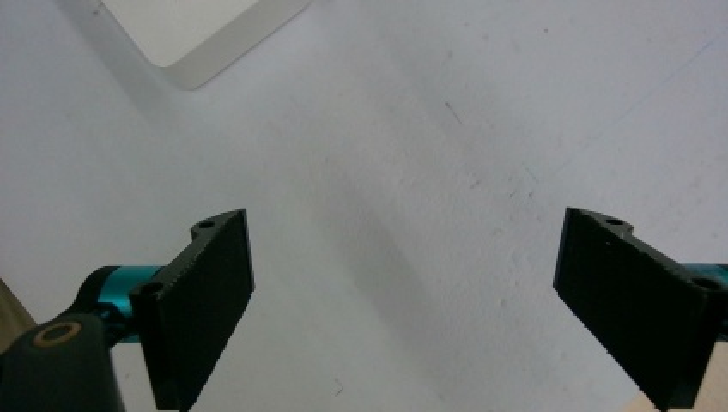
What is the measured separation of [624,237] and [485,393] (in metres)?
0.144

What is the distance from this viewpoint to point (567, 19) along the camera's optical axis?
199mm

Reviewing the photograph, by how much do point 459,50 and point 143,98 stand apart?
16.7 centimetres

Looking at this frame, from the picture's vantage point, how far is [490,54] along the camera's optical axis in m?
0.197

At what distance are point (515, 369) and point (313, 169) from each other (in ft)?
0.482

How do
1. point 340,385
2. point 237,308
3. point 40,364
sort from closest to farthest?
point 40,364, point 237,308, point 340,385

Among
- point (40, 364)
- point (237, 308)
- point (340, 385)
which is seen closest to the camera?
point (40, 364)

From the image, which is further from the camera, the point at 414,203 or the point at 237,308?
the point at 414,203

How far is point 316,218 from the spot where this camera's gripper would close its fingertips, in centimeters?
8.6

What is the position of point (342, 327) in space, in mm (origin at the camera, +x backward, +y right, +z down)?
(-191, -11, 62)

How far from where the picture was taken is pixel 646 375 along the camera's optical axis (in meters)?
0.071

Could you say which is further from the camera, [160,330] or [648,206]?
[648,206]

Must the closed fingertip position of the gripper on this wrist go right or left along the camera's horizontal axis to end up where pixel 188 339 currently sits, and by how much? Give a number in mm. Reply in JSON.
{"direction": "left", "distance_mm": 41}

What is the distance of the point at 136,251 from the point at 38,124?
0.083 m

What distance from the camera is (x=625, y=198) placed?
0.641 ft

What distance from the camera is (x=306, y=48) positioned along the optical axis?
195mm

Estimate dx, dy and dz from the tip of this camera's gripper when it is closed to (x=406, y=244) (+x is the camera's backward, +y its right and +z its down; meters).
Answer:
(-0.080, 0.013, 0.014)

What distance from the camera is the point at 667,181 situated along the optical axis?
0.643 feet

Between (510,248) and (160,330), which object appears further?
(510,248)

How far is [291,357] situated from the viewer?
0.190 meters

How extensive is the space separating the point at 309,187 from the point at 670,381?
156mm

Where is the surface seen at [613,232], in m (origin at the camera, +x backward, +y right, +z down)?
(-0.081, 0.055, 0.006)

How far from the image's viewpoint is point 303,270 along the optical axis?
191 mm

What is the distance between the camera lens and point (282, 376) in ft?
0.621

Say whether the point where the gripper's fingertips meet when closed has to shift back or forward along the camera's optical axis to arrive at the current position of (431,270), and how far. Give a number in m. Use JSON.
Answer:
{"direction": "forward", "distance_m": 0.080}

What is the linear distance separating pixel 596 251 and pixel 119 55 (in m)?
0.229

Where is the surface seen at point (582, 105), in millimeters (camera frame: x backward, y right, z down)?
(-197, 116, -53)
